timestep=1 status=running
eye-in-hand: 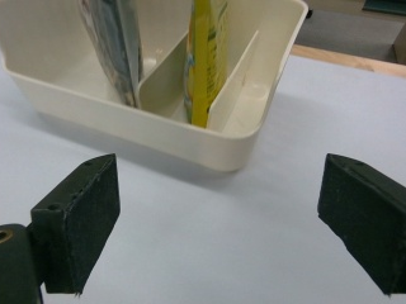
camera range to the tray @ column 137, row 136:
21.5 centimeters
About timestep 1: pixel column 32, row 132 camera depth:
24.4 centimeters
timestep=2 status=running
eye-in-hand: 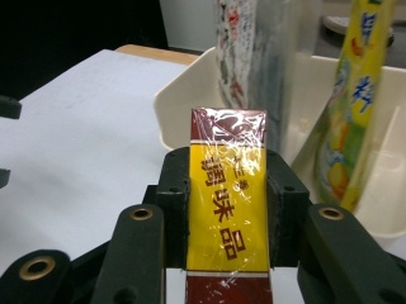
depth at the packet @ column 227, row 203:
8.5 centimeters
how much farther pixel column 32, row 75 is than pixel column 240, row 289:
106.8 centimeters
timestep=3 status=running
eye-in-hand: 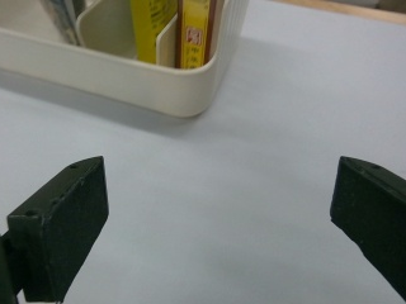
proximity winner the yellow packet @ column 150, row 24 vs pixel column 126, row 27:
The yellow packet @ column 150, row 24
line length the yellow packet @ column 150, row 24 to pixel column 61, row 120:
10.0 centimeters
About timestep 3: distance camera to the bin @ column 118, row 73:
17.3 centimeters
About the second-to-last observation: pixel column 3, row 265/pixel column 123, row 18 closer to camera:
Pixel column 3, row 265
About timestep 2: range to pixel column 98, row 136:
38.7 centimeters
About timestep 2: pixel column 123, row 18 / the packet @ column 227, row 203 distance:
157.2 centimeters
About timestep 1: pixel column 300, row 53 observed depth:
39.0 centimeters
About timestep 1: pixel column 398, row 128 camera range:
26.5 centimeters
